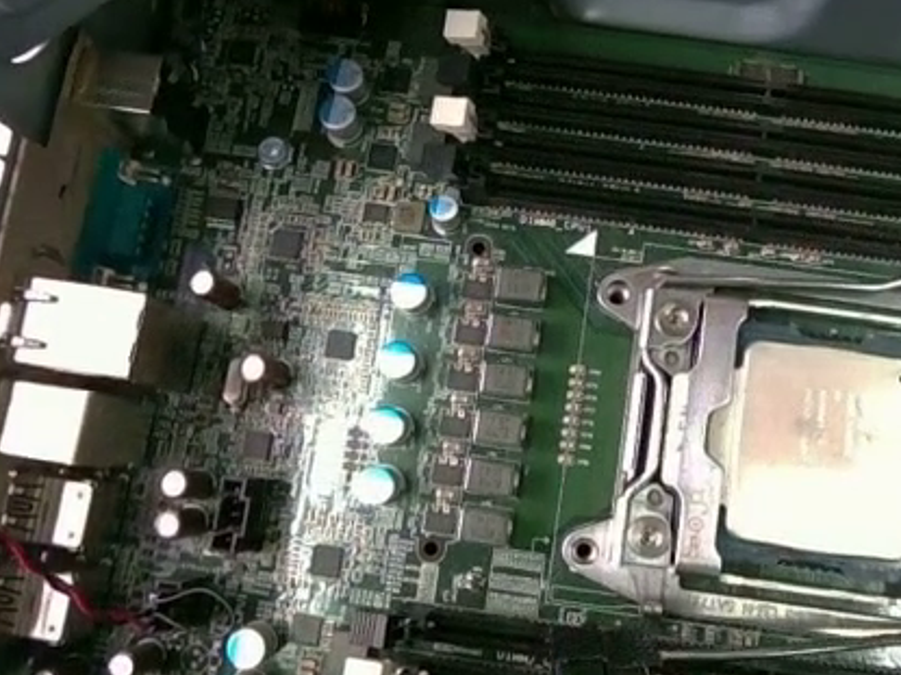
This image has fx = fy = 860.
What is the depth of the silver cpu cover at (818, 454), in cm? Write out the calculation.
Real span: about 7.3 cm
Edges: (802, 625), (835, 284)
Apparent span = sqrt((835 - 802)^2 + (625 - 284)^2) = 343 px
Depth = focal length * real span / apparent span = 860 * 7.3 / 343 = 18.3 cm
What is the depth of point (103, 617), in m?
0.154
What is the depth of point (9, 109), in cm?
15.5
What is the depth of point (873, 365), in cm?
18.0
